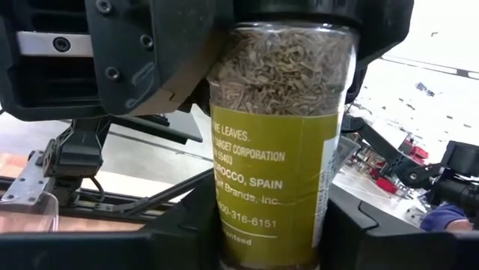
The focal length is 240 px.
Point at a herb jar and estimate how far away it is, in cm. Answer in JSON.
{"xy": [276, 142], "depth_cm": 6.1}
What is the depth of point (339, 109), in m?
0.064
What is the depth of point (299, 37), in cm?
5.4
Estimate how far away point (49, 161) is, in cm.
43.7
